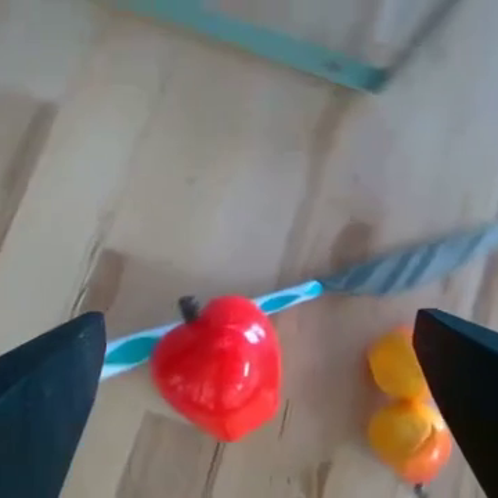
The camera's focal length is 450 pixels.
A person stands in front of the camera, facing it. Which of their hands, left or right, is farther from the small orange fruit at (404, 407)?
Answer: right
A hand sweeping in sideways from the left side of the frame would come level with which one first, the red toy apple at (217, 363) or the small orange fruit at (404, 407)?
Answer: the red toy apple
